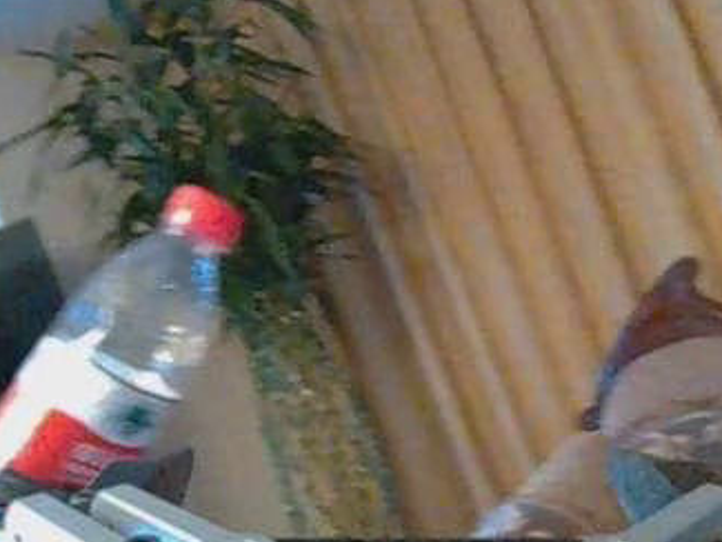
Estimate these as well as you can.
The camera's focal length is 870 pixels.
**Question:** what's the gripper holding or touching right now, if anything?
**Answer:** It looks to be holding a clear plastic bottle with a red and white label.

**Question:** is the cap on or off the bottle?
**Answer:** cap is on

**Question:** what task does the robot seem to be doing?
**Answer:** picking up or moving a bottle

**Question:** How long would a straight line from the leafy plant at (194, 123) to the spot at (283, 83) be?
**Answer:** 0.75 m

